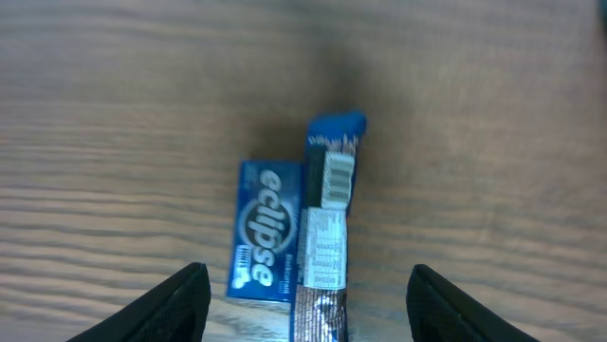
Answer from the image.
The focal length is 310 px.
Could you work out how far sideways the hand needs to shift to line up with the blue Eclipse gum pack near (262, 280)? Reply in plain English.
Answer:
Roughly 2 centimeters left for the blue Eclipse gum pack.
How much do I need to move up or down, in my own frame, to center the gripper on the blue Eclipse gum pack? Reply in plain English.
Answer:
Approximately 5 centimeters down.
Work out how far the blue Eclipse gum pack is from the camera's viewpoint. Reply in plain English.
Answer:
About 16 centimeters.
